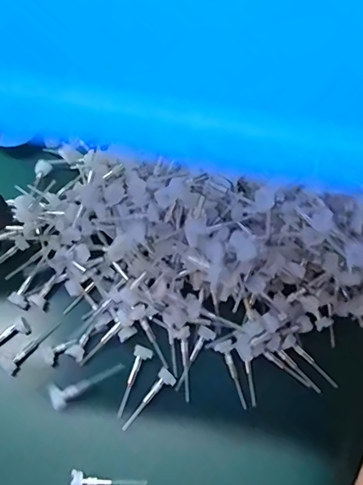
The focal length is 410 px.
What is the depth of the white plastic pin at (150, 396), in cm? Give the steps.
Edge pixels: (166, 368), (124, 431)
Physical span ≈ 7.2 cm
Apparent span = √((166 − 124)² + (431 − 368)²) = 76 px
Depth = focal length × physical span / apparent span = 410 × 7.2 / 76 = 38.8 cm
